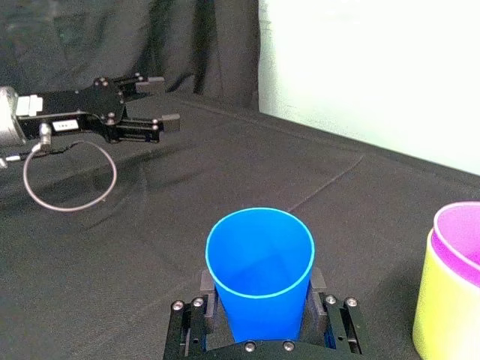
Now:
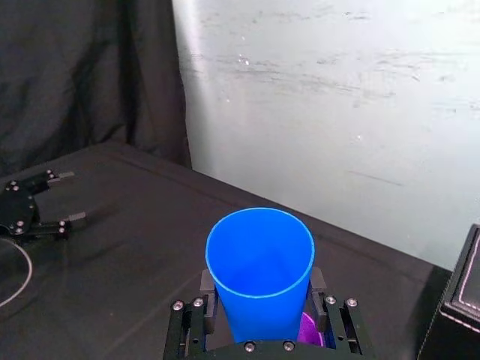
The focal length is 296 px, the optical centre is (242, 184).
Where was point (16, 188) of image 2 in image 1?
[105, 84]
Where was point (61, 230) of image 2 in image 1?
[155, 127]
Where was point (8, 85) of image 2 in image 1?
[88, 15]
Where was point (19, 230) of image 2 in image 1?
[110, 121]
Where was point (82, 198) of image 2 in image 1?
hidden
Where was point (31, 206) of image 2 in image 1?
[121, 101]
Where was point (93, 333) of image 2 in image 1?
[186, 248]
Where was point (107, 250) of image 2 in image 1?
[189, 175]
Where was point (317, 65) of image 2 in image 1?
out of view
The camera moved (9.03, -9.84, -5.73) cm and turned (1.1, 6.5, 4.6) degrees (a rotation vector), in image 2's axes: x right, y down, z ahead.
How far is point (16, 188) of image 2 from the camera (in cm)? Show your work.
Match in image 1: (105, 84)
Lens distortion: small
Corrected for the turn = (105, 84) rotated by (-1.1, -6.5, -4.6) degrees = (55, 97)
Shift in y = 97 − 188 = -91 px
Pixels from centre = 97 − 184 = -87 px
Depth = (focal length × move down − pixels from centre × move ahead) ÷ shift = (296 × (-9.84) − (-87) × (-5.73)) ÷ (-91) = (-2912.64 − 498.51) ÷ (-91) = -3411.15 ÷ (-91) = 37.5 cm
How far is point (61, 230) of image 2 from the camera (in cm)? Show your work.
Match in image 1: (155, 127)
Lens distortion: small
Corrected for the turn = (155, 127) rotated by (-1.1, -6.5, -4.6) degrees = (113, 139)
Shift in y = 139 − 230 = -91 px
Pixels from centre = 139 − 184 = -45 px
Depth = (focal length × move down − pixels from centre × move ahead) ÷ shift = (296 × (-9.84) − (-45) × (-5.73)) ÷ (-91) = (-2912.64 − 257.85) ÷ (-91) = -3170.49 ÷ (-91) = 34.8 cm
